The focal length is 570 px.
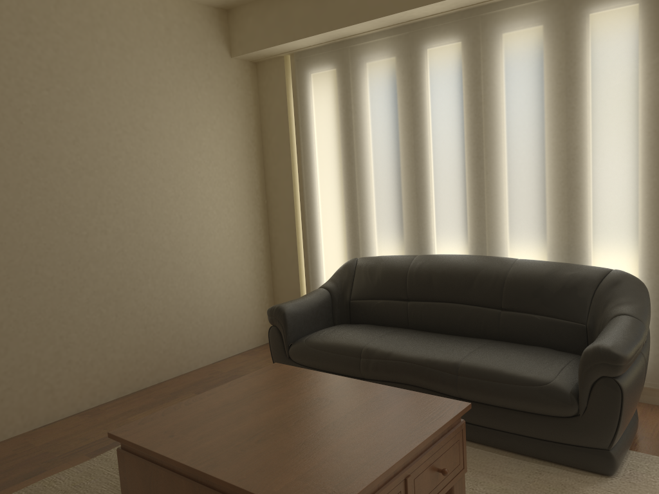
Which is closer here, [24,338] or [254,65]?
[24,338]

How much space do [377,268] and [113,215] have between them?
196 cm

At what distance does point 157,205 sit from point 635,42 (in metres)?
3.41

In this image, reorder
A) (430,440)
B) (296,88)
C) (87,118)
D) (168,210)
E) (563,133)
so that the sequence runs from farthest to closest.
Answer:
(296,88) → (168,210) → (87,118) → (563,133) → (430,440)

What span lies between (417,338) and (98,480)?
1981 mm

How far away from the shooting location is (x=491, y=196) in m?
3.96

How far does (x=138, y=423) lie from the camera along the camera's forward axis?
8.26ft

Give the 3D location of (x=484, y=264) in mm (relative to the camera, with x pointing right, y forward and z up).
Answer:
(1013, 3720, -115)

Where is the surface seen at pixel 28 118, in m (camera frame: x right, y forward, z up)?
(-1.93, 3.65, 0.82)

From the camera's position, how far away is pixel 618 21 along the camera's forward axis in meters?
3.34

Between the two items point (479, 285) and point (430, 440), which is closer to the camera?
point (430, 440)

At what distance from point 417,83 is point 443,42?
34 centimetres

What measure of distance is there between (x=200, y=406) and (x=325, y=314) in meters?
1.69

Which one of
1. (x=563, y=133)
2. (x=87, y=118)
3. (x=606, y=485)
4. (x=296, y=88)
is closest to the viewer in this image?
(x=606, y=485)

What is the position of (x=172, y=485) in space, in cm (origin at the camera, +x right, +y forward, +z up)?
(-61, 222, -93)

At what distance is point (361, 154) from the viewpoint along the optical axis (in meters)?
4.59

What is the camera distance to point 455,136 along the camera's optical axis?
4.07 metres

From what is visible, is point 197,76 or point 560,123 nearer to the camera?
point 560,123

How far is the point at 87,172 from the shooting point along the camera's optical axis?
3.98 m

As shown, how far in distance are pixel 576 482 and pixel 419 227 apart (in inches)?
84.1

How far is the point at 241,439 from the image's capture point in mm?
2296

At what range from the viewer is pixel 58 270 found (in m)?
3.83

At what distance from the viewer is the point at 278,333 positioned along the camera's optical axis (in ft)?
13.1
